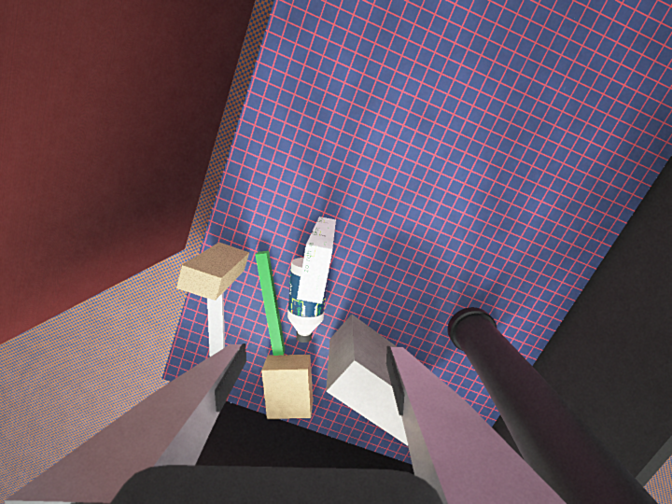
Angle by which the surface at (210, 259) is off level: 90°
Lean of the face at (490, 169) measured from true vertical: 90°
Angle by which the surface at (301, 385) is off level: 0°
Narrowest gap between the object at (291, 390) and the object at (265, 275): 0.4 inches
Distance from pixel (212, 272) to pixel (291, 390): 11.8 inches
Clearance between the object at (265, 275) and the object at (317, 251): 3.2 inches
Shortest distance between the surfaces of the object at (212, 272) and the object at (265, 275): 0.6 inches
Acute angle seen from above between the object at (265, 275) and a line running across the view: 84°
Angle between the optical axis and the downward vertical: 15°
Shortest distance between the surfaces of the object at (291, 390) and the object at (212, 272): 7.4 inches
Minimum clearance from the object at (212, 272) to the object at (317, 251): 4.7 inches
